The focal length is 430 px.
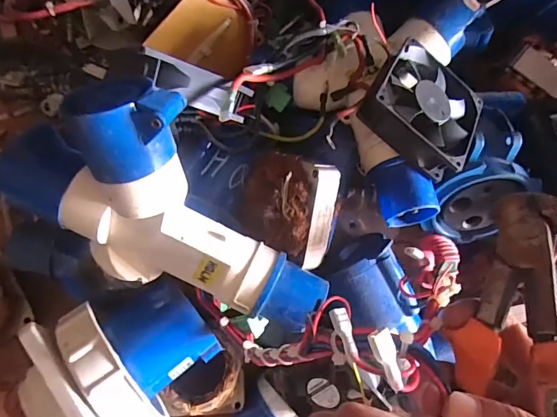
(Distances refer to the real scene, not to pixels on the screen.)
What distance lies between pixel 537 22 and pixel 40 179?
1.374 feet

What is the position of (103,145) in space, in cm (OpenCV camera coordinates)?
(-9.2, -3.3, 22.7)

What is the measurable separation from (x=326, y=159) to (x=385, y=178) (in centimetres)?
6.0

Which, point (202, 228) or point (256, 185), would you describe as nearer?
point (202, 228)

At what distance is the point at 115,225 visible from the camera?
295 mm

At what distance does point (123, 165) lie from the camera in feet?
0.772

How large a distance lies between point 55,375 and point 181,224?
0.400 feet

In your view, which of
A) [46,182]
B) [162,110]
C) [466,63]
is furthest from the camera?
[466,63]

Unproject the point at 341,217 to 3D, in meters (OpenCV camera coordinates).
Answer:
(0.067, 0.009, 0.449)

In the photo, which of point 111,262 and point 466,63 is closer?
point 111,262

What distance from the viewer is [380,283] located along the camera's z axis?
1.050 ft

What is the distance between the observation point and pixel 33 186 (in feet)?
0.908

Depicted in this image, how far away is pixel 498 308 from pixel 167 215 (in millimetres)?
192

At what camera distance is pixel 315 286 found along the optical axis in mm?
291

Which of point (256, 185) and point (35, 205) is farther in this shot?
point (256, 185)

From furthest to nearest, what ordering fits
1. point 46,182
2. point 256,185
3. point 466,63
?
point 466,63 > point 256,185 > point 46,182

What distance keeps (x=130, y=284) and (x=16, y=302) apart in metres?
0.144

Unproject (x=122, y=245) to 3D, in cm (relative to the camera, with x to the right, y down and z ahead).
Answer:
(-11.0, 2.6, 30.3)

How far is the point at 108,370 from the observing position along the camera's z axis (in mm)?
273

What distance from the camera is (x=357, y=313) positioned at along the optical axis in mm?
322

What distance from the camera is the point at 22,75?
41.0cm

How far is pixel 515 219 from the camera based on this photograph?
0.658ft

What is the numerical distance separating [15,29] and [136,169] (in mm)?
266
